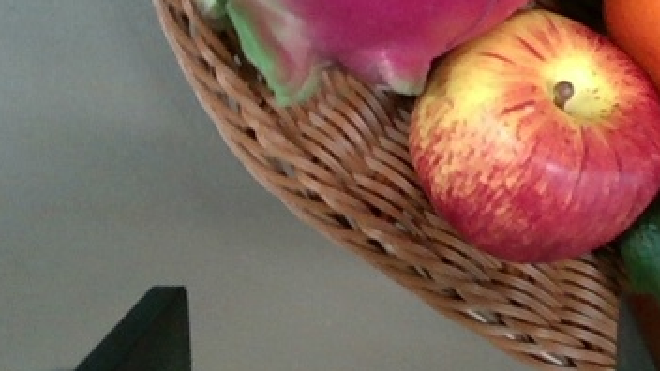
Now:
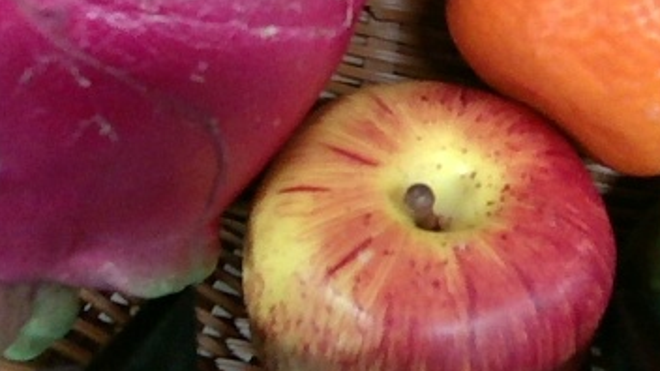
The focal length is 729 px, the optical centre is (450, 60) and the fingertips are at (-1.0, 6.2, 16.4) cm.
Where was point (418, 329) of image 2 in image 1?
[549, 162]
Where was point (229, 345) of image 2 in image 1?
[374, 151]
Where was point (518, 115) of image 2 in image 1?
[633, 65]
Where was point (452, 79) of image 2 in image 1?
[591, 27]
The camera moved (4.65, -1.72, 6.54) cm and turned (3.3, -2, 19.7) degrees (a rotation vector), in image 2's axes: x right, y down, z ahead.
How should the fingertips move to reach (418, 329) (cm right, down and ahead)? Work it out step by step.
Match in image 1: (549, 162)
Lens distortion: small
With the camera's turn undone = (549, 162) rotated by (-3.3, 2, -19.7) degrees = (612, 161)
Parallax in x = 612 - 418 = 194 px
Pixels from centre = 612 - 450 = 162 px
Depth = (focal length · move right - pixels from centre · move ahead) / parallax = (729 · 4.65 - 162 · 6.54) / 194 = (3389.85 - 1059.48) / 194 = 2330.37 / 194 = 12.0 cm
Right of the camera = (x - centre x) · depth / focal length = (418 - 450) · 12.0 / 729 = -0.5 cm
Down from the camera = (y - centre y) · depth / focal length = (329 - 60) · 12.0 / 729 = 4.4 cm
Offset = (right, down, depth) - fingertips = (-0.5, 4.4, 12.0) - (-1.0, 6.2, 16.4) = (0.5, -1.8, -4.4) cm
Would closing now pinch that exact spot? no
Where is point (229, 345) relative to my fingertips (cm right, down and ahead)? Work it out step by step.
Match in image 1: (374, 151)
Lens distortion: small
With the camera's turn undone = (374, 151) rotated by (-3.3, 2, -19.7) degrees = (441, 209)
Parallax in x = 441 - 229 = 212 px
Pixels from centre = 441 - 450 = -9 px
Depth = (focal length · move right - pixels from centre · move ahead) / parallax = (729 · 4.65 - (-9) · 6.54) / 212 = (3389.85 - (-58.86)) / 212 = 3448.71 / 212 = 16.3 cm
Right of the camera = (x - centre x) · depth / focal length = (229 - 450) · 16.3 / 729 = -4.9 cm
Down from the camera = (y - centre y) · depth / focal length = (345 - 60) · 16.3 / 729 = 6.4 cm
Offset = (right, down, depth) - fingertips = (-4.9, 6.4, 16.3) - (-1.0, 6.2, 16.4) = (-3.9, 0.2, -0.1) cm
Would closing now pinch that exact spot? maybe
